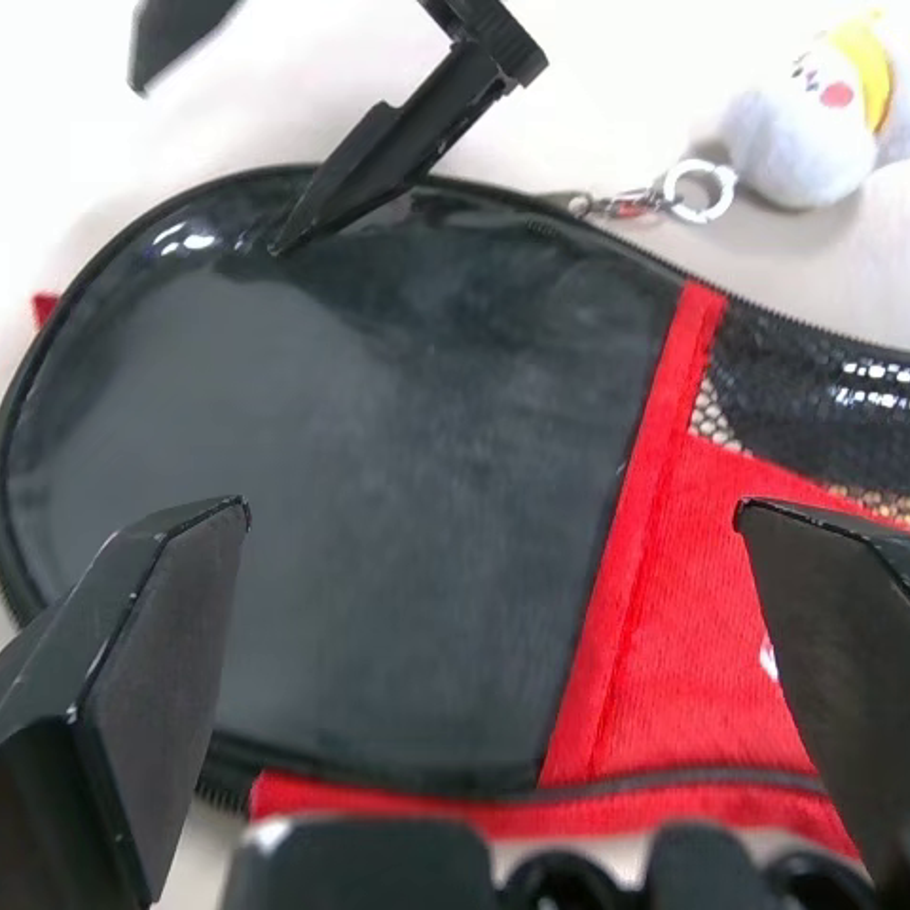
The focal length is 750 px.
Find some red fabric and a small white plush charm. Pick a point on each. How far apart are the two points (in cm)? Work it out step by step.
Red fabric: pixel (672, 691), depth: about 17.5 cm
Small white plush charm: pixel (844, 112), depth: about 24.3 cm
Offset across the image: about 18.6 cm
Depth offset = 24.3 - 17.5 = 6.8 cm
Straight-line distance = sqrt(offset across the image^2 + depth offset^2) = sqrt(18.6^2 + 6.8^2) = 19.8 cm
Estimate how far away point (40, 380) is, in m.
0.203
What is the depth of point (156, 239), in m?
0.231
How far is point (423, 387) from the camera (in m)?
0.220
